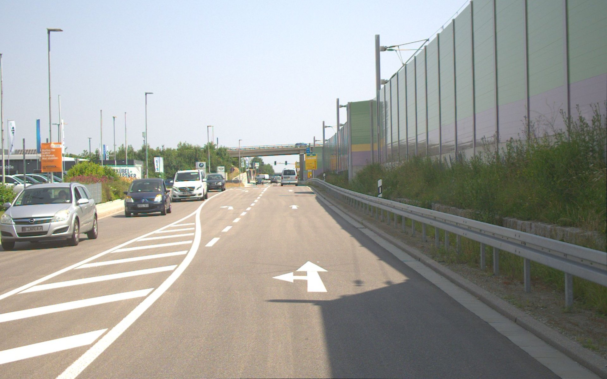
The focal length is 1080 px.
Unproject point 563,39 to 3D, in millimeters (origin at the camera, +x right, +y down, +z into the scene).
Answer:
(5713, -3171, 23628)

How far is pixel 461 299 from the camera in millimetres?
13278

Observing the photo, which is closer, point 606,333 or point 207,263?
point 606,333

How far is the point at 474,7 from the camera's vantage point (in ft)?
114

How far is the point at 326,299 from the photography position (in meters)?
13.2

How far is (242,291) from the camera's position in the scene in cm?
1399

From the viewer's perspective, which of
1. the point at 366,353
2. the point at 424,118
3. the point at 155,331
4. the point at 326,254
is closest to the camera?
the point at 366,353

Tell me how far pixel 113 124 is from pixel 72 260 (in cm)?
5814

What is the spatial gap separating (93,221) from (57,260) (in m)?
5.56

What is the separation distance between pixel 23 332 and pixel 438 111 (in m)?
35.5

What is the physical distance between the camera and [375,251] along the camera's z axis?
21008 millimetres

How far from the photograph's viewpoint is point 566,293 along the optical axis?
44.7 ft

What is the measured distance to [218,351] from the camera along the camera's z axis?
30.9ft

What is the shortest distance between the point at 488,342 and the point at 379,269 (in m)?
7.39

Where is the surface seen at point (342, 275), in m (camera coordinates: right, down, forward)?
(0.61, 1.33, 16.17)

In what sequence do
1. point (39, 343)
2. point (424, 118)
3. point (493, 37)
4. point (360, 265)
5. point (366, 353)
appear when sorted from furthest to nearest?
1. point (424, 118)
2. point (493, 37)
3. point (360, 265)
4. point (39, 343)
5. point (366, 353)

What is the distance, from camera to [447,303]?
42.1 ft

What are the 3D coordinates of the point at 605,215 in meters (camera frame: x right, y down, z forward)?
(3.99, 0.39, 14.19)

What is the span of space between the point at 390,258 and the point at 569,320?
28.3 feet

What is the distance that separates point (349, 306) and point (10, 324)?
3787mm

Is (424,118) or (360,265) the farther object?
(424,118)

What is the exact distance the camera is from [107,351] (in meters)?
9.24

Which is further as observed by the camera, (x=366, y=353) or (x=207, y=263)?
(x=207, y=263)
